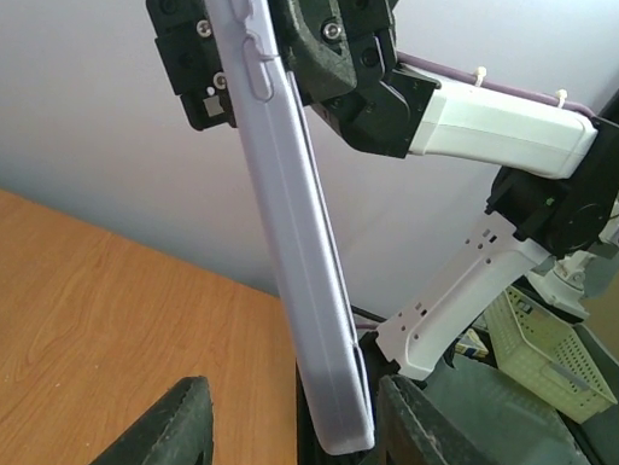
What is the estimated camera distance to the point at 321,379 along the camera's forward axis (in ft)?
0.33

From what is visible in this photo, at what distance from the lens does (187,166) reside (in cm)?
75.4

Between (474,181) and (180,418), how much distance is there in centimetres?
78.0

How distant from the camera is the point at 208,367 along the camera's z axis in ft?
1.96

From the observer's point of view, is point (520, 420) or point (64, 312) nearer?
point (64, 312)

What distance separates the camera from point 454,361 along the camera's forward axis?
901mm

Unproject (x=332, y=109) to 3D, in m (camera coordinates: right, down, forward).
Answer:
(0.014, -0.076, 0.294)

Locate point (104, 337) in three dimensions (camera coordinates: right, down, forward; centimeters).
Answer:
(-24.8, 12.7, 55.7)

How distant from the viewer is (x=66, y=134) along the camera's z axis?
2.363ft

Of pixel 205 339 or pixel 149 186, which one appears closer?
pixel 205 339

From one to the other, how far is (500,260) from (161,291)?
457 millimetres

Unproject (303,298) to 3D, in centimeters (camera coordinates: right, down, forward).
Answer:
(-0.1, 1.4, 9.6)

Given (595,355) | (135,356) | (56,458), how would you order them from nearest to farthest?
(56,458) → (135,356) → (595,355)

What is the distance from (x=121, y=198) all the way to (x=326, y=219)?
74.7cm

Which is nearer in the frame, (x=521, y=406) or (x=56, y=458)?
(x=56, y=458)

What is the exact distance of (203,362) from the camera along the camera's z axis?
23.64 inches

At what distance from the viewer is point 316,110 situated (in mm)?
313

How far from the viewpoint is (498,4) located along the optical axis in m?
0.66

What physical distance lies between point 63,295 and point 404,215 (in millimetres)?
539

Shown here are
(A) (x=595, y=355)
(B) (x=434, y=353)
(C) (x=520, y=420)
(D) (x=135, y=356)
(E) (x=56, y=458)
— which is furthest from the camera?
(A) (x=595, y=355)

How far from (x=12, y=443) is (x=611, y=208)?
0.57m

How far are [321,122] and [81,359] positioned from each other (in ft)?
1.53

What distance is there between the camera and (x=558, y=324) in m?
1.15
